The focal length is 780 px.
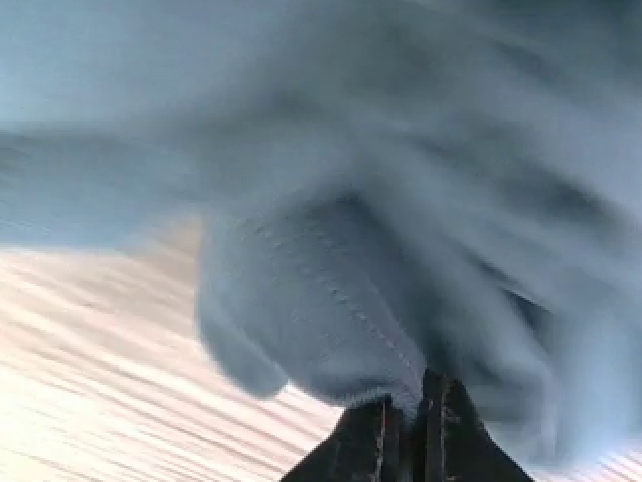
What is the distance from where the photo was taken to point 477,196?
0.511 feet

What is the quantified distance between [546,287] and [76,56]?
101mm

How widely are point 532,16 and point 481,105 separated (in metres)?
0.019

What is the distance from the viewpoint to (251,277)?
5.98 inches

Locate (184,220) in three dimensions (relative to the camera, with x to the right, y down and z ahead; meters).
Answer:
(-0.025, -0.004, 0.151)

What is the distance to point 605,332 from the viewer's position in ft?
0.562

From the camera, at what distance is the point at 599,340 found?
171mm

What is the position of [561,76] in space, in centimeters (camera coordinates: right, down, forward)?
(4.8, -3.3, 15.1)

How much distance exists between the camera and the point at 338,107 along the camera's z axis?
0.148m

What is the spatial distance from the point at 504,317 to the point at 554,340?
0.015 m

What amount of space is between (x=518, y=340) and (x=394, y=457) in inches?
2.89

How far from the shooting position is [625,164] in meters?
0.159

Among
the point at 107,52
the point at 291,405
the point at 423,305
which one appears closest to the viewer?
the point at 107,52

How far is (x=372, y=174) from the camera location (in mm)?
152

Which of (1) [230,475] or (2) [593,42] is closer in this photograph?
(2) [593,42]

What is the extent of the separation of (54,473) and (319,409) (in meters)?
0.060

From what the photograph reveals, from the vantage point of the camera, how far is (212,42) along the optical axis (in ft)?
0.452

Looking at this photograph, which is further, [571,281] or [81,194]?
[571,281]

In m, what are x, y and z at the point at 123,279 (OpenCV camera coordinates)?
(-0.038, 0.008, 0.156)

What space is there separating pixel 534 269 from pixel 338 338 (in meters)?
0.046

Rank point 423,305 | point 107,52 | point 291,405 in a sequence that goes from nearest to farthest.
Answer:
1. point 107,52
2. point 423,305
3. point 291,405

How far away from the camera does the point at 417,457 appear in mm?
99

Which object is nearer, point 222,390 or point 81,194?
point 81,194
